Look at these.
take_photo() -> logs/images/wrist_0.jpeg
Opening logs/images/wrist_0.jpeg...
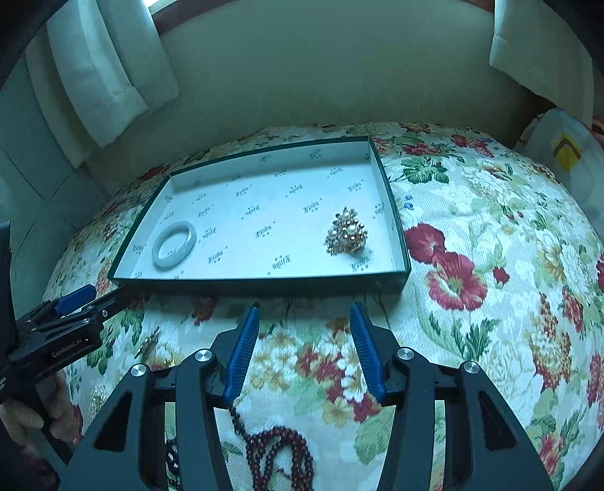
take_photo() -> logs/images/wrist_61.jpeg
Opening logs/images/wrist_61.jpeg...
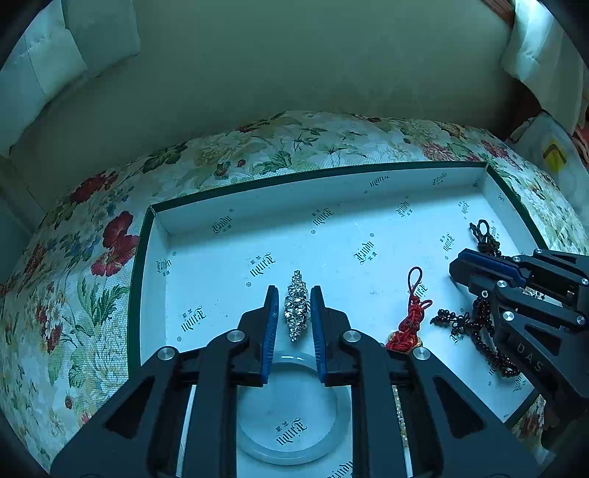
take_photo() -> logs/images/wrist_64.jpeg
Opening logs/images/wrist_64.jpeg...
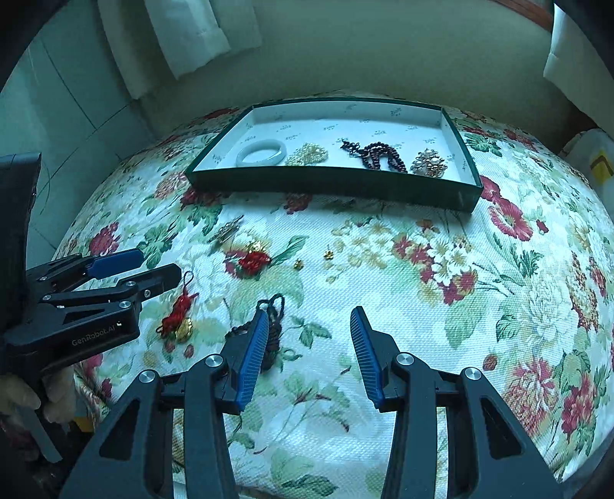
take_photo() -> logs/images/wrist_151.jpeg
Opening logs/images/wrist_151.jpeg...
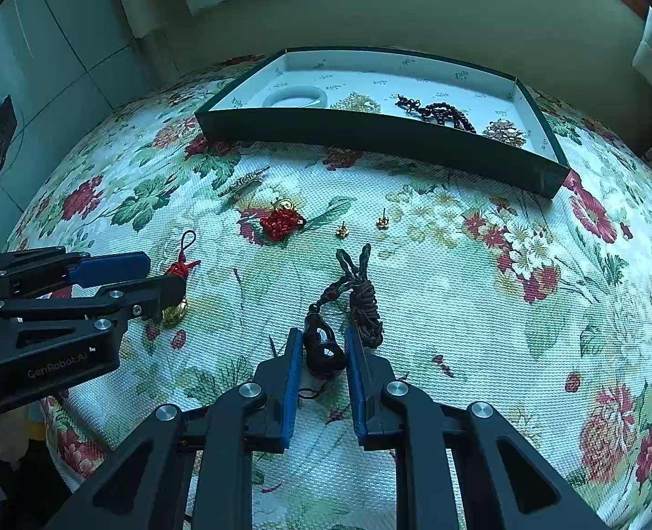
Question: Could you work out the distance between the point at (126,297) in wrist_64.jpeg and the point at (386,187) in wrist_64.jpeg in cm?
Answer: 22.0 cm or so.

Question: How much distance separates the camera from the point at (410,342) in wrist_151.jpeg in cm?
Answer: Approximately 12.9 cm.

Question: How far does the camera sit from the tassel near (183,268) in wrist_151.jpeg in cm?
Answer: 15.8 cm, roughly.

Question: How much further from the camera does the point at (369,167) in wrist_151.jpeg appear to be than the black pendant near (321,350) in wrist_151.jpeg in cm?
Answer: About 8.2 cm.

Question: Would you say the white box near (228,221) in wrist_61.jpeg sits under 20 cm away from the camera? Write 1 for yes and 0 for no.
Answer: 1

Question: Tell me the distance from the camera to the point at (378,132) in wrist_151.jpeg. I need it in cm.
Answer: Maybe 18.8 cm.

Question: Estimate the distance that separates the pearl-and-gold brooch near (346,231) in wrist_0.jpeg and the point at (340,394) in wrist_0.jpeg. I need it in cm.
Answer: Roughly 13.5 cm.

